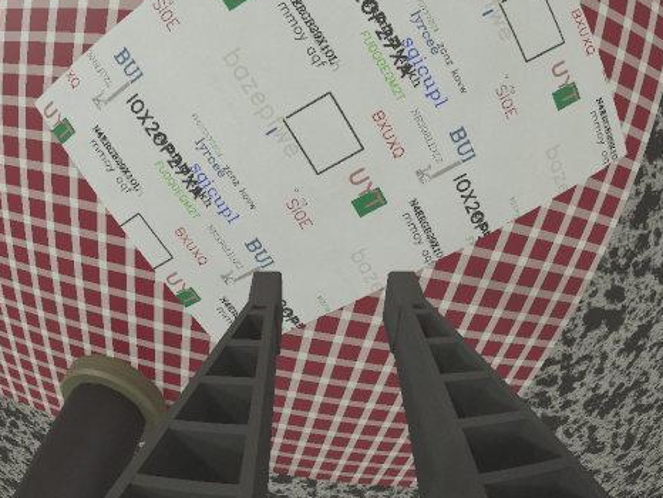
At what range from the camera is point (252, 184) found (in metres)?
0.223

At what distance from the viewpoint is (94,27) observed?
0.177m

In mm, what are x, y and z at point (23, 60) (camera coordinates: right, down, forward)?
(-178, -109, 181)

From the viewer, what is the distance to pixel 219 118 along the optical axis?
20.5cm

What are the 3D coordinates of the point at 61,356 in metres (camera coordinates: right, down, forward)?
(-0.216, 0.091, 0.285)

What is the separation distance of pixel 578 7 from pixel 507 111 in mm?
76

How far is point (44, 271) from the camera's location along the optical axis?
0.247m

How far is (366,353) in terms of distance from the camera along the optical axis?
0.919ft

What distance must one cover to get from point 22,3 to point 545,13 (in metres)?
0.293

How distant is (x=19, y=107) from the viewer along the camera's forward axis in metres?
0.194

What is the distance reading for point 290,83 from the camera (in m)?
0.198

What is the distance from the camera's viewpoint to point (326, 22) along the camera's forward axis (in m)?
0.184

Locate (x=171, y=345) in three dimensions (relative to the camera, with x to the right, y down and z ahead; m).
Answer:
(-0.111, 0.069, 0.276)

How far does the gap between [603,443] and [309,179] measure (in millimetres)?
1894

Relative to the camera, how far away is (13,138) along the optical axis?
20.3cm

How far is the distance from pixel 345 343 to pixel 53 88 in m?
0.242
